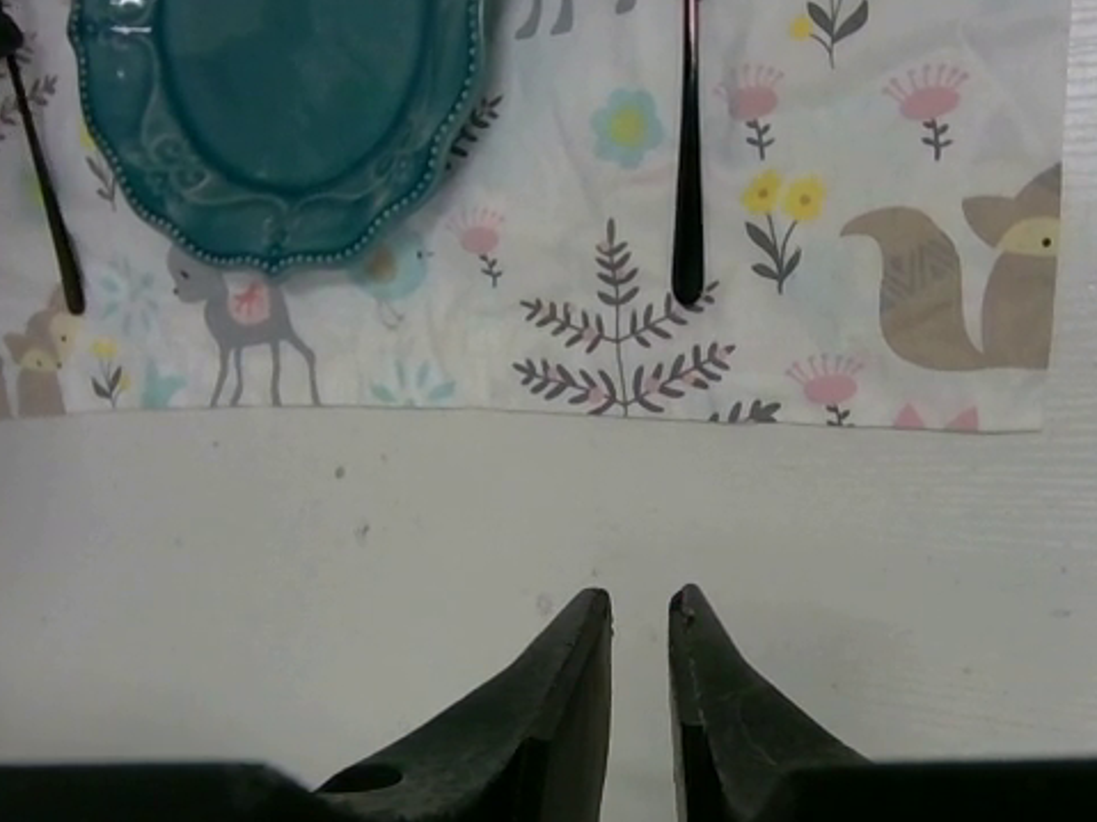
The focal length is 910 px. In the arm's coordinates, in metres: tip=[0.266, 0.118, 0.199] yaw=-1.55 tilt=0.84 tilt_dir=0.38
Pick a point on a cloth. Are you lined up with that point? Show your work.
Cloth: at (882, 78)
Going straight down, the gripper lands at: (842, 493)
Error right in the image ~ 0.013 m
Error up in the image ~ 0.132 m
Image right, in the arm's axes = (cos(yaw), sin(yaw)) = (cos(-1.55), sin(-1.55)) = (0.021, -1.000)
Image up, in the arm's axes = (-sin(yaw), cos(yaw)) = (1.000, 0.021)
Move = error right * image right + error up * image up = 0.013 * (0.021, -1.000) + 0.132 * (1.000, 0.021) = (0.132, -0.010) m
New position = tip + move = (0.266, 0.118) + (0.132, -0.010) = (0.398, 0.108) m
Distance to move = sqrt(0.132**2 + (-0.010)**2) = 0.132 m
Lined up (within 0.02 m)? 0.132 >= 0.02, so no
